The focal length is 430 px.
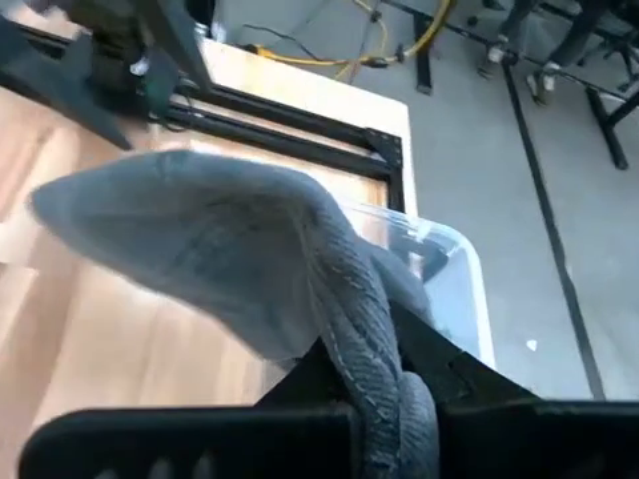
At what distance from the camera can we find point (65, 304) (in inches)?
15.63

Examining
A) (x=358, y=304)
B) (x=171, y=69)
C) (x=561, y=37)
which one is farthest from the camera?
(x=561, y=37)

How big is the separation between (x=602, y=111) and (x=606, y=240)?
115.7 cm

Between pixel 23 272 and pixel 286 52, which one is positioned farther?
pixel 286 52

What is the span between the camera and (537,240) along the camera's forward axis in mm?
1967

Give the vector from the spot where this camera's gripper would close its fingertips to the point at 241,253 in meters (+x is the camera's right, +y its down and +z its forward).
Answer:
(-0.038, -0.015, 0.022)

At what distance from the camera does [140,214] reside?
12.7 centimetres

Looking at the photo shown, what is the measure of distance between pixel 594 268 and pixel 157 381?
217.4 cm

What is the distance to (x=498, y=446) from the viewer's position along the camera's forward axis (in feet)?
0.139

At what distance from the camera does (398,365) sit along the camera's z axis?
0.072 m

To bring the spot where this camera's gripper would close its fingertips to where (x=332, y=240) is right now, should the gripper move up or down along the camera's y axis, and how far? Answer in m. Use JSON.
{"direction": "up", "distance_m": 0.019}

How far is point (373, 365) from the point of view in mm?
70

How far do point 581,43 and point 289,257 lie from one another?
3.145m

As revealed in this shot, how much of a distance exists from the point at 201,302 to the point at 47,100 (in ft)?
0.445

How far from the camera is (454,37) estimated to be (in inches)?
106.28

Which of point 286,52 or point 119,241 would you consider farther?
point 286,52

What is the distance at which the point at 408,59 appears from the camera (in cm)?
239.5

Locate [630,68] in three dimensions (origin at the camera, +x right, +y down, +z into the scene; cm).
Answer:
(232.9, -128.3, 310.6)

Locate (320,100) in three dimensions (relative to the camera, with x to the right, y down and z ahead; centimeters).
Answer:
(0.1, -20.9, 64.8)

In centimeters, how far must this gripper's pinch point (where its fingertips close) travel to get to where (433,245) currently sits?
29.9

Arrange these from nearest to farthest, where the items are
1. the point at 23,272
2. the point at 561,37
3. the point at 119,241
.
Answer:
the point at 119,241, the point at 23,272, the point at 561,37

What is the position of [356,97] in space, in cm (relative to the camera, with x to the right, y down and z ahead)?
(5.9, -22.5, 68.2)

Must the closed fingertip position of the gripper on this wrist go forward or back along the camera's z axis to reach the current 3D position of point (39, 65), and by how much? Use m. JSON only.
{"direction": "forward", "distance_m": 0.087}

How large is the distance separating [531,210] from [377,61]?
1110mm

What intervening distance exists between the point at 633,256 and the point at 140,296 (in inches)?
98.00

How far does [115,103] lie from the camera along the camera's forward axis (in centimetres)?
51.3

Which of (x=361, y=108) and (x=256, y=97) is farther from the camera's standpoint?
(x=361, y=108)
